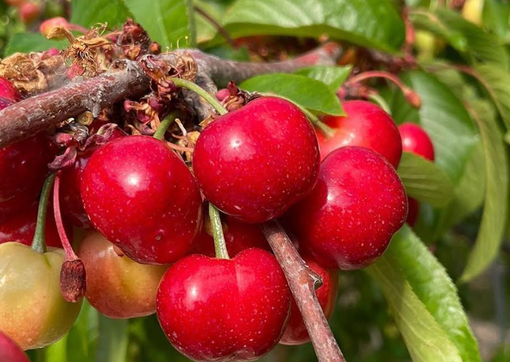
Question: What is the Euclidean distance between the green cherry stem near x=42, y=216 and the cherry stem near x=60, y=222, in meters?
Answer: Best guess: 0.005 m.

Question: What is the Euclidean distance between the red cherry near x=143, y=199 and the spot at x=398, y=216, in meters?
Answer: Best guess: 0.046 m.

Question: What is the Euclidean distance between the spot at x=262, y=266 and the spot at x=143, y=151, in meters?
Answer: Best guess: 0.027 m.

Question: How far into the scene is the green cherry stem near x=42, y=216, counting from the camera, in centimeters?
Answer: About 16.1 cm from the camera.

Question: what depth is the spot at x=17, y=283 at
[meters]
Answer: Maybe 0.158 m.

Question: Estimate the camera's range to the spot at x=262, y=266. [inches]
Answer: Roughly 6.1 in from the viewpoint.

